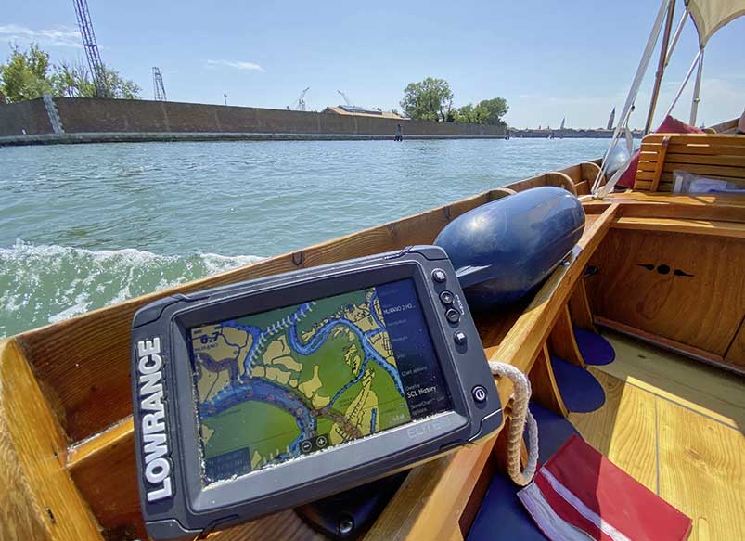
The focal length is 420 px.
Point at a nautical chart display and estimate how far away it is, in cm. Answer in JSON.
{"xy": [312, 378], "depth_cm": 28.0}
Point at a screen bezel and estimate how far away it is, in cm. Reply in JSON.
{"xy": [310, 461], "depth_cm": 25.5}
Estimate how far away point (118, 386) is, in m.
0.360
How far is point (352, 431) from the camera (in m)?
0.272
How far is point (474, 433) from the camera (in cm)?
27.0
